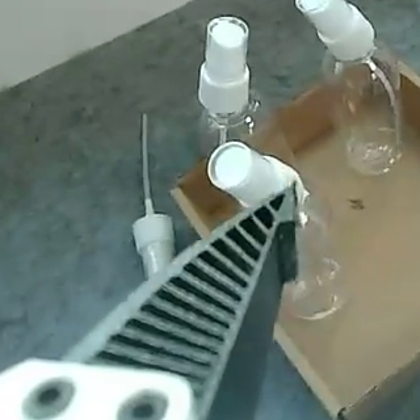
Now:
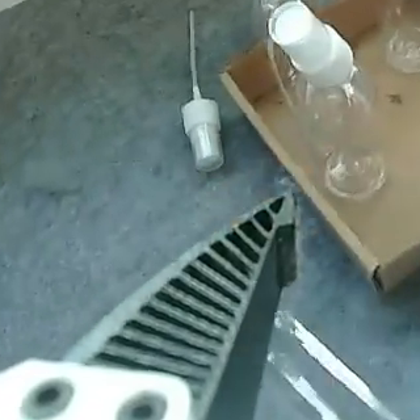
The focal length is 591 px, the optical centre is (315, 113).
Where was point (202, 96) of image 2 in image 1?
[155, 210]
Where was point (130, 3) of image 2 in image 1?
[81, 105]
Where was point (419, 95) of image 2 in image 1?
[381, 197]
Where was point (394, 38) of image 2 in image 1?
[351, 140]
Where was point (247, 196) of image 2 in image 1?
hidden
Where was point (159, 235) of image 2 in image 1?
hidden
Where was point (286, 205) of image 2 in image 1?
on the gripper
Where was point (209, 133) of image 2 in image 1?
[161, 251]
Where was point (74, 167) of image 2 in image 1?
[17, 292]
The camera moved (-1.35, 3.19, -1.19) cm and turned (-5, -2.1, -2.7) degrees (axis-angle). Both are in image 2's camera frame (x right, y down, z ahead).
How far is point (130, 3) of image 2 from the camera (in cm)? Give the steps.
In image 1: (81, 105)
Lens distortion: small
Corrected for the turn = (81, 105) rotated by (5, 2.1, 2.7) degrees = (106, 43)
Disparity in y = 43 − 3 = 40 px
Pixels from centre = 43 − 113 = -70 px
Depth = (focal length × move down − pixels from centre × move ahead) / disparity = (591 × 3.19 − (-70) × (-1.19)) / 40 = (1885.29 − 83.3) / 40 = 1801.99 / 40 = 45.0 cm
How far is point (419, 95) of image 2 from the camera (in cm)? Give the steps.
In image 1: (381, 197)
Lens distortion: small
Corrected for the turn = (381, 197) rotated by (5, 2.1, 2.7) degrees = (400, 149)
Disparity in y = 149 − 95 = 54 px
Pixels from centre = 149 − 113 = 36 px
Depth = (focal length × move down − pixels from centre × move ahead) / disparity = (591 × 3.19 − 36 × (-1.19)) / 54 = (1885.29 − (-42.84)) / 54 = 1928.13 / 54 = 35.7 cm
